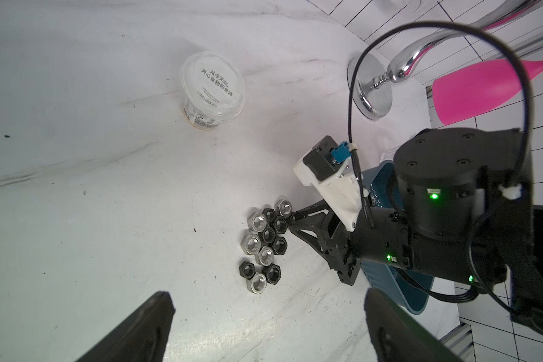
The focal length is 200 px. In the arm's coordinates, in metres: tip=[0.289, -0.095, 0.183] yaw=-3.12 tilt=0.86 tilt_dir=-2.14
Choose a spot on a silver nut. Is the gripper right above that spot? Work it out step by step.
Silver nut: pixel (251, 241)
Spot straight below the gripper: (183, 257)
Offset right in the image ≈ 0.086 m
Offset up in the image ≈ 0.014 m
Image right, in the arm's axes = (cos(yaw), sin(yaw)) = (cos(-3.12), sin(-3.12)) = (-1.000, -0.022)
Image up, in the arm's axes = (-sin(yaw), cos(yaw)) = (0.022, -1.000)
Move = offset right × image right + offset up × image up = 0.086 × (-1.000, -0.022) + 0.014 × (0.022, -1.000) = (-0.086, -0.016) m
Goal = tip + move = (0.289, -0.095) + (-0.086, -0.016) = (0.203, -0.111) m
Length of the move = √((-0.086)² + (-0.016)²) = 0.087 m
Lined up (within 0.02 m)? 0.087 ≥ 0.02, so no
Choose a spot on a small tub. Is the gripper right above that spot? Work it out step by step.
Small tub: pixel (213, 81)
Spot straight below the gripper: (183, 257)
Offset right in the image ≈ 0.004 m
Offset up in the image ≈ 0.176 m
Image right, in the arm's axes = (cos(yaw), sin(yaw)) = (cos(-3.12), sin(-3.12)) = (-1.000, -0.022)
Image up, in the arm's axes = (-sin(yaw), cos(yaw)) = (0.022, -1.000)
Move = offset right × image right + offset up × image up = 0.004 × (-1.000, -0.022) + 0.176 × (0.022, -1.000) = (0.000, -0.176) m
Goal = tip + move = (0.289, -0.095) + (0.000, -0.176) = (0.289, -0.271) m
Length of the move = √(0.000² + (-0.176)²) = 0.176 m
Lined up (within 0.02 m)? 0.176 ≥ 0.02, so no
